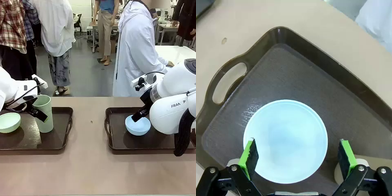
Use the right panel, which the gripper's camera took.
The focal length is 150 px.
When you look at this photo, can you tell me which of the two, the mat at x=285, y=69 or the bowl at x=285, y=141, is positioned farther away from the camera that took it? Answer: The mat
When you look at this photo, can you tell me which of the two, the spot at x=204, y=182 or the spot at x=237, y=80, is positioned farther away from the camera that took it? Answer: The spot at x=237, y=80
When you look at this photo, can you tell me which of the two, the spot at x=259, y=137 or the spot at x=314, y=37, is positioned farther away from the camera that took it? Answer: The spot at x=314, y=37
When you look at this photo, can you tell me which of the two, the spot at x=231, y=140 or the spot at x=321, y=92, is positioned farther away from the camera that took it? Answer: The spot at x=321, y=92
